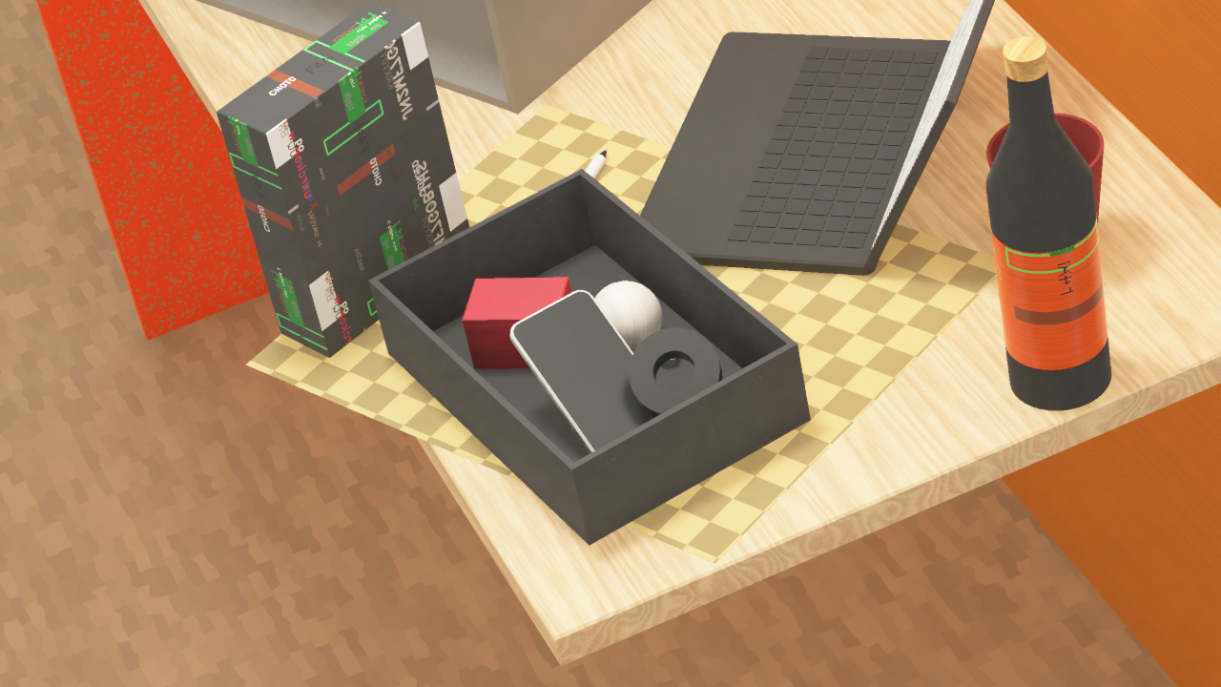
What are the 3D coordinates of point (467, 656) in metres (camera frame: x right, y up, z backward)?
(-0.157, -0.345, -3.822)

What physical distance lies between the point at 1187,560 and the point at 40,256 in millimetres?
1741

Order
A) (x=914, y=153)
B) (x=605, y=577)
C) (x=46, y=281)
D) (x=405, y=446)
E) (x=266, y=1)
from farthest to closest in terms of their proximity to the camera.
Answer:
(x=46, y=281)
(x=405, y=446)
(x=266, y=1)
(x=914, y=153)
(x=605, y=577)

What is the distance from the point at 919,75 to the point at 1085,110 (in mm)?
145

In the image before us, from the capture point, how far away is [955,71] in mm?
2627

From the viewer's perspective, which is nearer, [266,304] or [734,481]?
[734,481]

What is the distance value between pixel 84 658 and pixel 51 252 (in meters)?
0.787

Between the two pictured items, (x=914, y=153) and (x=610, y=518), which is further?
(x=914, y=153)

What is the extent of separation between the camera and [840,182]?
279.8cm

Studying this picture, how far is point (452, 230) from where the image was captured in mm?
2809

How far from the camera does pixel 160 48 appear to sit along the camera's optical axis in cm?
413.2

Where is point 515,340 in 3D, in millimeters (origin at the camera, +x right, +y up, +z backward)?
(-71, 3, -2612)

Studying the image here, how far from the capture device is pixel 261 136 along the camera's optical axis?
262.0cm

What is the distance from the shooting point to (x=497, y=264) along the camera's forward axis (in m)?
2.757

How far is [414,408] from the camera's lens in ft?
8.818

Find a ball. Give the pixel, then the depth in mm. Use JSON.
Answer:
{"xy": [631, 311], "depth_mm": 2653}

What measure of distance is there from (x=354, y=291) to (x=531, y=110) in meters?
0.305

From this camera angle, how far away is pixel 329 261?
2.713 metres

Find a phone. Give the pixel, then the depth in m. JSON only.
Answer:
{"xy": [582, 367], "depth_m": 2.607}
